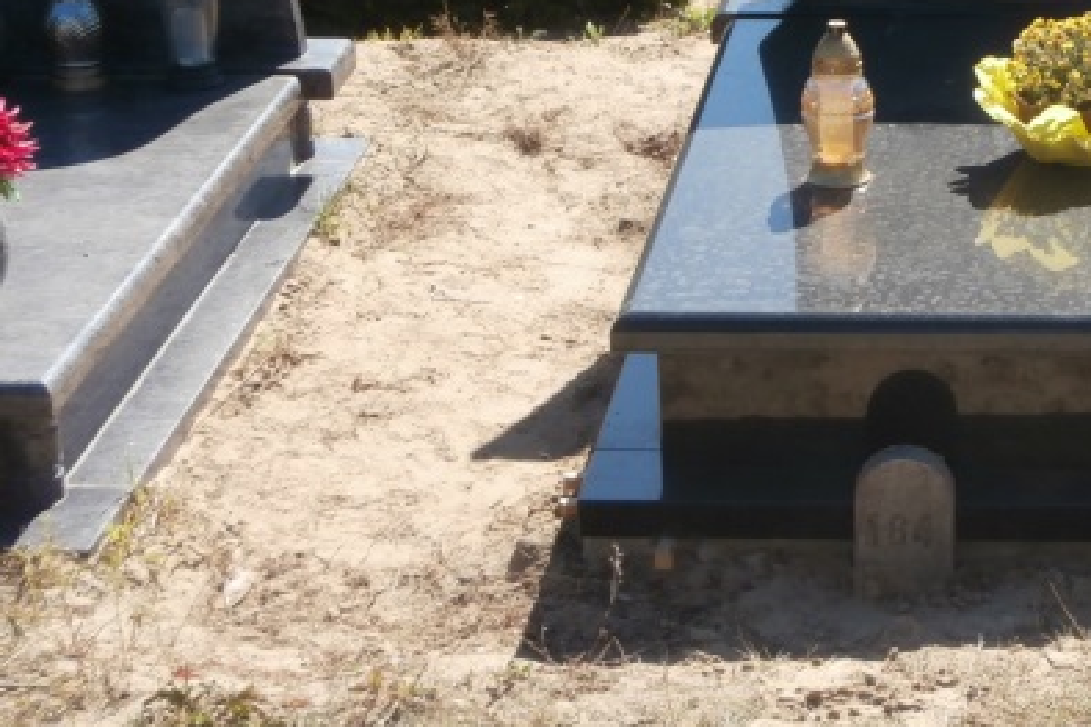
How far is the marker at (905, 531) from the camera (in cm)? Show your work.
Edge pixels: (904, 444), (904, 596)
Actual span parallel to the image plane ≈ 19.4 cm
Span in pixels = 596 - 444 = 152 px
Focal length ≈ 2910 px
Distance = focal length × actual span / span in pixels = 2910 × 19.4 / 152 = 371.4 cm
